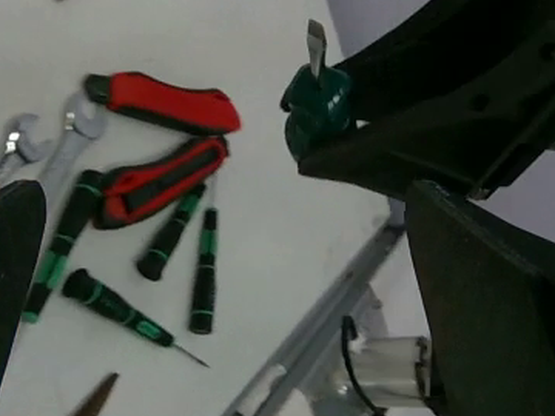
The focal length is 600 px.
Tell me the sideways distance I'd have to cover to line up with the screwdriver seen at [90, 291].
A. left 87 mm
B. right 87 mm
A

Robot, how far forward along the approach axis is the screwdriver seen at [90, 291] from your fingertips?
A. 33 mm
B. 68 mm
B

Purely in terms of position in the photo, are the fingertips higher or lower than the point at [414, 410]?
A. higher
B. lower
A

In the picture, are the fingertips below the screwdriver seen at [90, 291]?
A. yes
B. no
B

